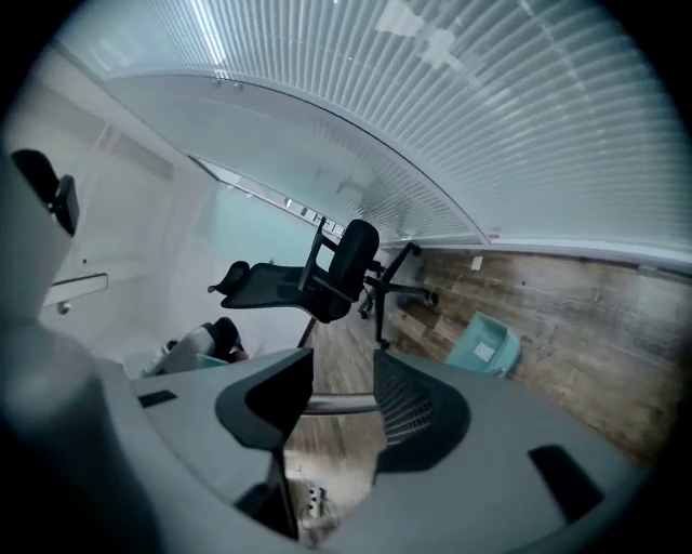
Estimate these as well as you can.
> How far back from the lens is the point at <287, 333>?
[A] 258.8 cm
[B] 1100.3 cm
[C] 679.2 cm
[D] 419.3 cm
A
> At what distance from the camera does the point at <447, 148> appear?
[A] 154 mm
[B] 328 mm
B
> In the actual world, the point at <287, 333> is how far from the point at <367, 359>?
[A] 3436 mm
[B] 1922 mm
B
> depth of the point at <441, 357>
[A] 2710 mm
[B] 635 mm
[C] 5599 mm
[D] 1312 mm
B
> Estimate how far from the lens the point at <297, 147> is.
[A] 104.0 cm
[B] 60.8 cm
B
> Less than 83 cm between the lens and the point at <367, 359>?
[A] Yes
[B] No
B
